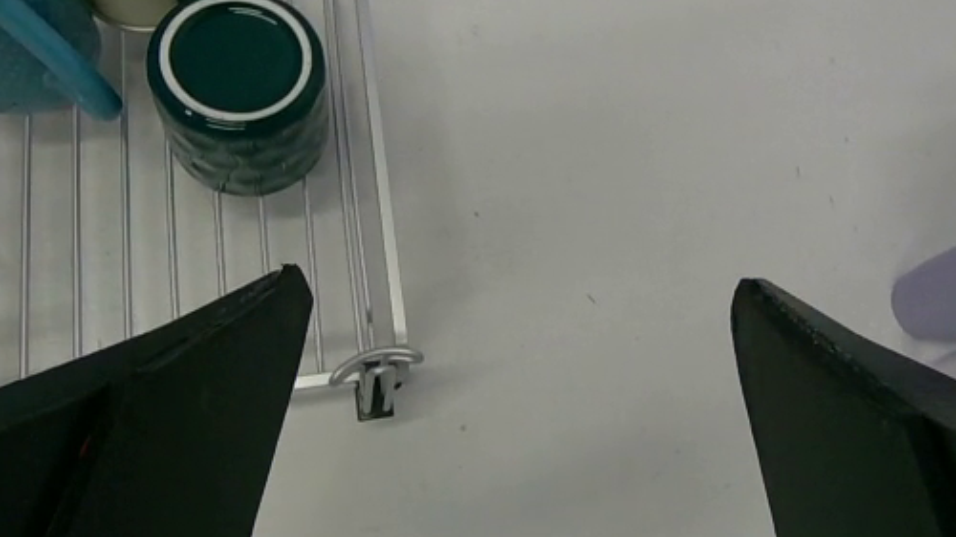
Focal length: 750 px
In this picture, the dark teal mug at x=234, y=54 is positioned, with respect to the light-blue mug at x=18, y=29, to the right.
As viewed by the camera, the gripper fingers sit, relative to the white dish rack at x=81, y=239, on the right.
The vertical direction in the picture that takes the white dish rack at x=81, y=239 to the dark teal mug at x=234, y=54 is up.
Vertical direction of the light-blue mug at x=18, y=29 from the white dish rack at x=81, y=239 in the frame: up
